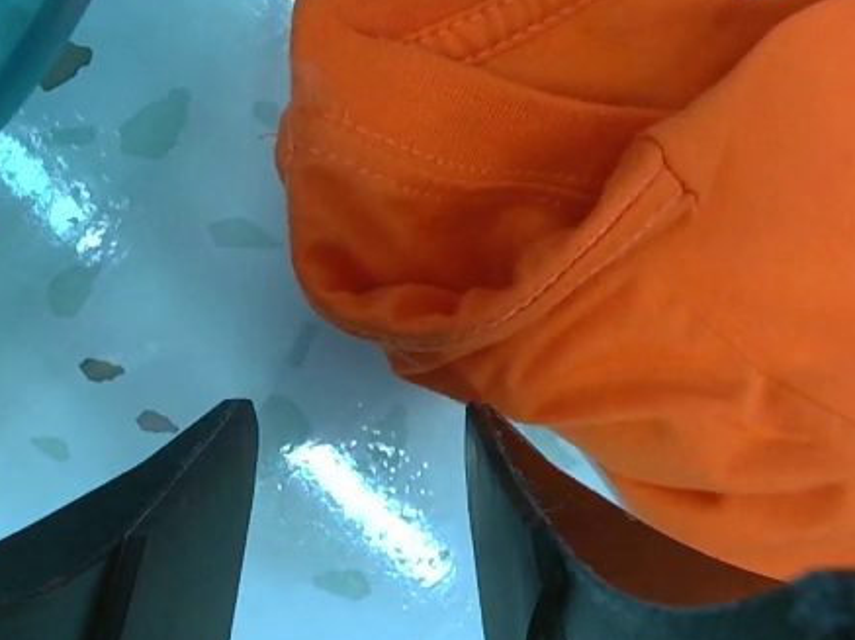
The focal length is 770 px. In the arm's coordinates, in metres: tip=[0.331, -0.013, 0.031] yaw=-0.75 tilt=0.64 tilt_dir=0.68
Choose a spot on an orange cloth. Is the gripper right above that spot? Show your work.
Orange cloth: at (650, 210)
Going straight down, the gripper lands at: (351, 386)
Gap right in the image ≈ 0.058 m
Gap up in the image ≈ 0.040 m
Image right, in the arm's axes = (cos(yaw), sin(yaw)) = (cos(-0.75), sin(-0.75)) = (0.732, -0.682)
Image up, in the arm's axes = (-sin(yaw), cos(yaw)) = (0.682, 0.732)
Move = gap right × image right + gap up × image up = 0.058 × (0.732, -0.682) + 0.040 × (0.682, 0.732) = (0.070, -0.010) m
Goal = tip + move = (0.331, -0.013) + (0.070, -0.010) = (0.401, -0.023) m
Distance to move = √(0.070² + (-0.010)²) = 0.071 m
Lined up (within 0.02 m)? 0.071 ≥ 0.02, so no
